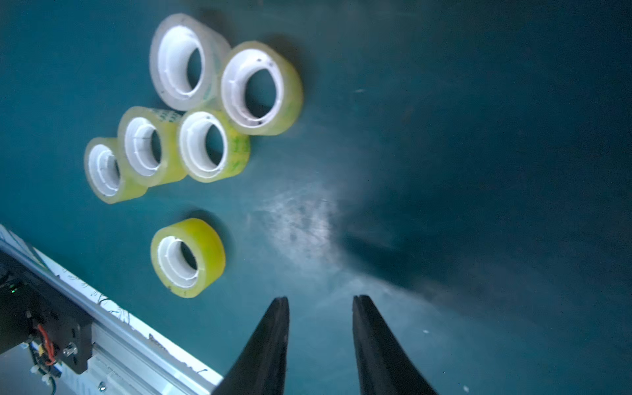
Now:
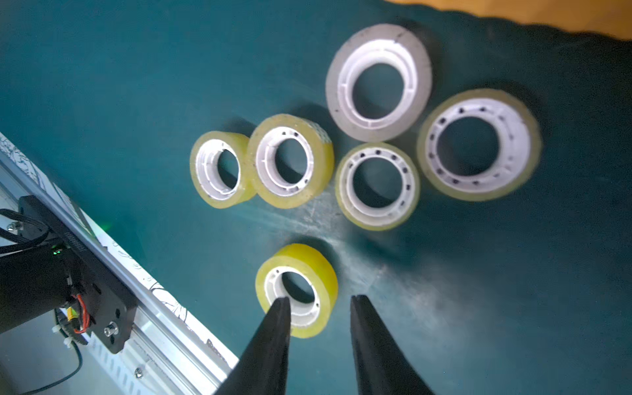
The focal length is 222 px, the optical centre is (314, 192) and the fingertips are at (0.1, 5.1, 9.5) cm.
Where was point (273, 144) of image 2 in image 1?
[141, 135]
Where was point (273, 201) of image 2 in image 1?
[144, 182]
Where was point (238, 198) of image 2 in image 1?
[123, 190]
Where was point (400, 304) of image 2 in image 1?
[267, 246]
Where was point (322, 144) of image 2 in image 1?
[166, 123]
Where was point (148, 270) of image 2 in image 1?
[93, 285]
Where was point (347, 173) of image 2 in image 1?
[185, 141]
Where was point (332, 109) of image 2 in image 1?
[159, 91]
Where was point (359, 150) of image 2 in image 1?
[186, 119]
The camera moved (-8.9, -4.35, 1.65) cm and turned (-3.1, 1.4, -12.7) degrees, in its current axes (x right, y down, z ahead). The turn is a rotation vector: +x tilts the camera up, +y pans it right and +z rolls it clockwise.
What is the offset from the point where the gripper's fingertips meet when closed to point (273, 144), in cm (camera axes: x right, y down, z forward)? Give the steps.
Same point in image 1: (141, 135)
Lens distortion: small
With the camera's turn undone = (141, 135) rotated by (3.1, -1.4, 12.7) degrees = (147, 82)
Shift in x = 147 - 273 = -126 px
Pixels from centre = 147 - 314 = -167 px
Depth = (focal length × move right - pixels from centre × move ahead) / shift = (222 × (-8.9) - (-167) × 1.65) / (-126) = (-1975.8 - (-275.55)) / (-126) = -1700.25 / (-126) = 13.5 cm
Right of the camera ≈ -2.5 cm
Down from the camera ≈ -2.7 cm
Offset = (right, down, depth) - fingertips = (-2.5, -2.7, 13.5) - (0.1, 5.1, 9.5) = (-2.6, -7.8, 4.0) cm
If I closed now, would that point be between the fingertips? no
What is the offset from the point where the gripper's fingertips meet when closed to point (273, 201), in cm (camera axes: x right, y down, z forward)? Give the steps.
Same point in image 1: (144, 182)
Lens distortion: small
With the camera's turn undone = (144, 182) rotated by (3.1, -1.4, 12.7) degrees = (142, 131)
Shift in x = 142 - 273 = -131 px
Pixels from centre = 142 - 314 = -172 px
Depth = (focal length × move right - pixels from centre × move ahead) / shift = (222 × (-8.9) - (-172) × 1.65) / (-131) = (-1975.8 - (-283.8)) / (-131) = -1692 / (-131) = 12.9 cm
Right of the camera = (x - centre x) × depth / focal length = (273 - 314) × 12.9 / 222 = -2.4 cm
Down from the camera = (y - centre y) × depth / focal length = (201 - 192) × 12.9 / 222 = 0.5 cm
Offset = (right, down, depth) - fingertips = (-2.4, 0.5, 12.9) - (0.1, 5.1, 9.5) = (-2.5, -4.6, 3.4) cm
If I closed now, would that point be between the fingertips? no
